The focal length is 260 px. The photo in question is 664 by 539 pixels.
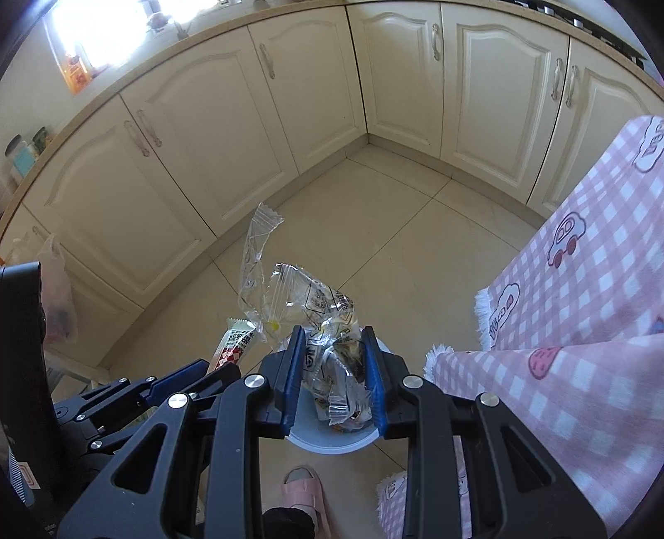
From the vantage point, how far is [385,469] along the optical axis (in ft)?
1.633

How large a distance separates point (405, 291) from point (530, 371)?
666 mm

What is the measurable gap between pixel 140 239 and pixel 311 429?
77.1 centimetres

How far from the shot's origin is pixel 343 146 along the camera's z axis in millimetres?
1096

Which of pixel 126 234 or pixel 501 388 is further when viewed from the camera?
pixel 126 234

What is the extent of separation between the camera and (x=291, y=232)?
0.967 m

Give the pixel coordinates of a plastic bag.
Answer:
(58,299)

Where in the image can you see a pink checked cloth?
[581,311]

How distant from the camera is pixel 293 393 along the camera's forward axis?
0.257 feet

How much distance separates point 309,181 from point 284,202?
0.149 metres

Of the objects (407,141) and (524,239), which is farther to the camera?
(407,141)

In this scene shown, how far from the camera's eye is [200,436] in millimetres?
63

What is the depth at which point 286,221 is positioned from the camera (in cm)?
100.4

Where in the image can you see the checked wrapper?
(233, 344)

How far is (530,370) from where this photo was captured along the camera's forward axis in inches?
3.90

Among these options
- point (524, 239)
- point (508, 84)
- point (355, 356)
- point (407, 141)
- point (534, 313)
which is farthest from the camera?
point (407, 141)

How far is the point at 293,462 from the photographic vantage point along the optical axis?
54.5 centimetres

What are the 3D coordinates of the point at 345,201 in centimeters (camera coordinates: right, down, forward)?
(5.6, -27.5, 99.9)

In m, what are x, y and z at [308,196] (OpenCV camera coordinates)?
(-0.094, -0.312, 1.055)

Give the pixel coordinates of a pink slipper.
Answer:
(305, 494)

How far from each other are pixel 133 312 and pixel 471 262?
4.149ft
